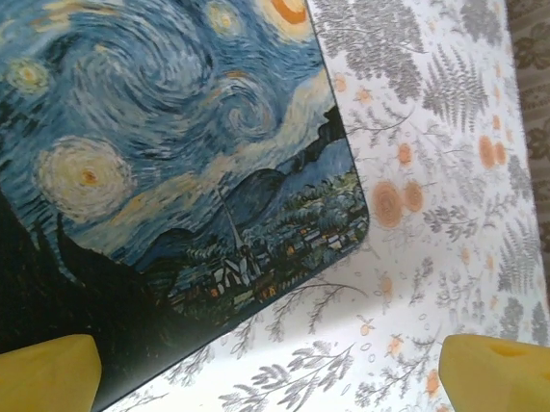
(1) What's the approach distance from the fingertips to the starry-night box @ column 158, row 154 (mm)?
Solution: 41 mm
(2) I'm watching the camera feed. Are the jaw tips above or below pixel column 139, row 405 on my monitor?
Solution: Above
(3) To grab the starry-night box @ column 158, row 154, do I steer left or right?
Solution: Left
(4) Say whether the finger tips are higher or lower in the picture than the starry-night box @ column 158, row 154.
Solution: Lower
